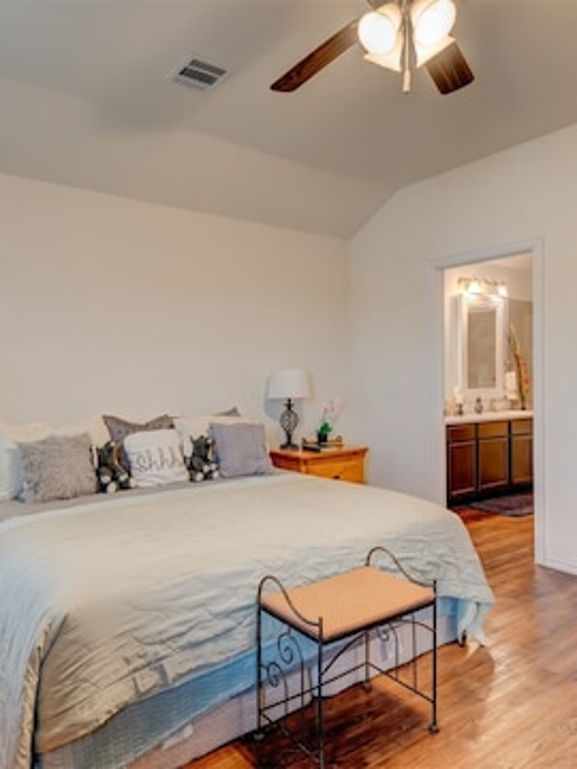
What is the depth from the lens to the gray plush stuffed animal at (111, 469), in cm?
316.8
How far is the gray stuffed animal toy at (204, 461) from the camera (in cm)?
344.6
